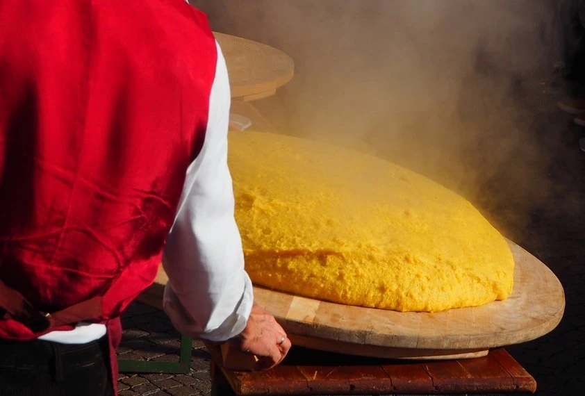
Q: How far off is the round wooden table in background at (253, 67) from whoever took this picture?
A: 3.5 m
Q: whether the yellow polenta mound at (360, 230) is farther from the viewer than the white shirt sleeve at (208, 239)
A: yes
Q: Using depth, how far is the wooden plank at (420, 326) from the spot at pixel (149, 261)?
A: 0.7 m
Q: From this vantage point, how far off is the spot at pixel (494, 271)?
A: 2.3 m
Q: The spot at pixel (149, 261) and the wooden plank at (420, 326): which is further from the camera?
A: the wooden plank at (420, 326)
